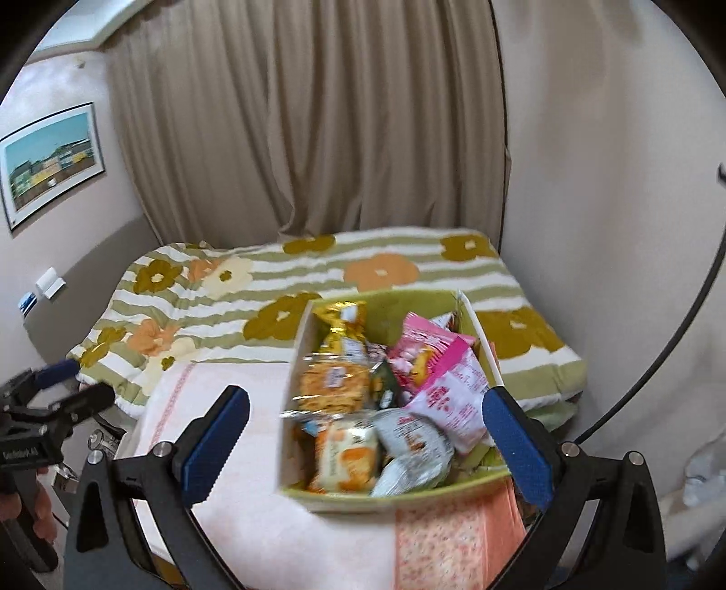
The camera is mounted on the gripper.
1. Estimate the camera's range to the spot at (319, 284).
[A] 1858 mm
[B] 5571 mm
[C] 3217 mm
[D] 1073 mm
D
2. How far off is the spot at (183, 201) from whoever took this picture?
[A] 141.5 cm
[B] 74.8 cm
A
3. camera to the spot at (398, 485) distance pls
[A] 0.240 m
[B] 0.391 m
A
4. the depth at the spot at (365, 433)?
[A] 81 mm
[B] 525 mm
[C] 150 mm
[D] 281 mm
D
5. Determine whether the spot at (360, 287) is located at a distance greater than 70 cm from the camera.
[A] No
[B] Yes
B
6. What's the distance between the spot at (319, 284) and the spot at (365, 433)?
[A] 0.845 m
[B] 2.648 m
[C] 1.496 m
A
